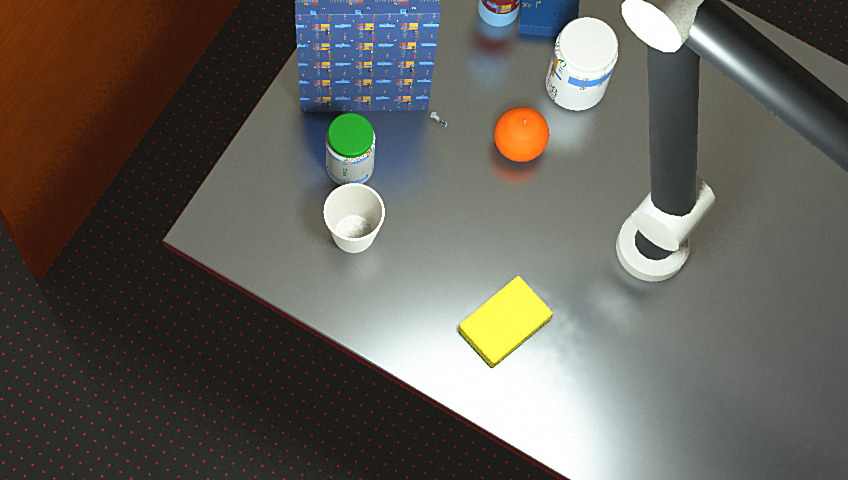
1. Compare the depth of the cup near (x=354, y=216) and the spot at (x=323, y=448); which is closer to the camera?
cup near (x=354, y=216)
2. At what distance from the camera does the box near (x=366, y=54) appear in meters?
2.17
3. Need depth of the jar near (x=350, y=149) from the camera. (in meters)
2.19
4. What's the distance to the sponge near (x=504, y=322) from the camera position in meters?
2.21
